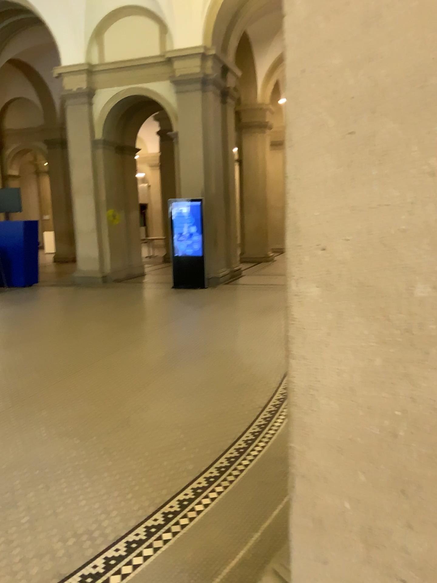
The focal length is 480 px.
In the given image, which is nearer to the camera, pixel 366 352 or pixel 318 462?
pixel 366 352

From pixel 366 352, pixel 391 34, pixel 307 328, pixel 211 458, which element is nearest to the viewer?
pixel 391 34

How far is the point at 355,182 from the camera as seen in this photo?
3.35 ft

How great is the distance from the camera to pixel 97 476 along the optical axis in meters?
2.66

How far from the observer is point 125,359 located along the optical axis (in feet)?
15.6

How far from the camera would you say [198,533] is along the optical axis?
7.11 feet

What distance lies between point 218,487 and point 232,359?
87.7 inches

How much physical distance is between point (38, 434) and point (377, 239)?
2.87 metres

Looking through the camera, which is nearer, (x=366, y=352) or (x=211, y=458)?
(x=366, y=352)

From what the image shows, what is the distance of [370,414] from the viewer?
107 cm

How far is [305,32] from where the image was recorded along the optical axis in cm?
109

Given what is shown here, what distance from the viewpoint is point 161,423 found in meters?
3.33

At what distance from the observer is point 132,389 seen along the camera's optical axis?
400 centimetres

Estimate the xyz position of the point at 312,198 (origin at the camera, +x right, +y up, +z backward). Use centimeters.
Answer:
(21, 21, -111)

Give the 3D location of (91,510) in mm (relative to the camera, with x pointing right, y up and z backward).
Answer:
(-623, -1069, -2346)

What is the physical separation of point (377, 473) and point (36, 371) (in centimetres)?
397

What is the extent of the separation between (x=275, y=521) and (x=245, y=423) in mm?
1082

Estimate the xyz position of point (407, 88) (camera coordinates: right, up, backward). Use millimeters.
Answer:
(357, 381, -917)

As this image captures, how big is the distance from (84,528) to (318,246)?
1.83 meters

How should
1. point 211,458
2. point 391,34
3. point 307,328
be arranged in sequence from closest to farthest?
point 391,34 < point 307,328 < point 211,458

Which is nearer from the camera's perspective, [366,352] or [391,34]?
[391,34]

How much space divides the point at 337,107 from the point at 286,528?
6.00 ft

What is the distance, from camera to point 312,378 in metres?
1.17
